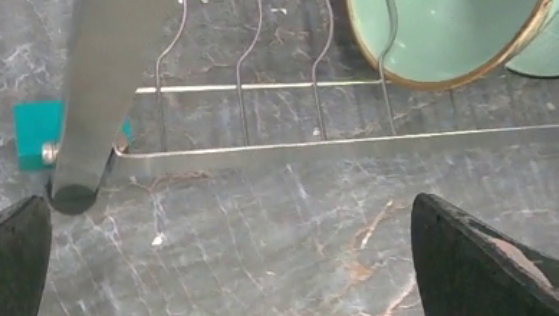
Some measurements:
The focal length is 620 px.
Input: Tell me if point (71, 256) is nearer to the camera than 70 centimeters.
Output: yes
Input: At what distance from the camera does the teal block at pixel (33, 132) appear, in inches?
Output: 10.7 inches from the camera.
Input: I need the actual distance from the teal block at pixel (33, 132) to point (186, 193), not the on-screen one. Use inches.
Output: Estimated: 3.1 inches.
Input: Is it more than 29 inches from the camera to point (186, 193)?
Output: no
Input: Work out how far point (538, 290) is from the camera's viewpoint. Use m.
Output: I'd say 0.092 meters.
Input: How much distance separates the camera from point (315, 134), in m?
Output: Its depth is about 0.344 meters.
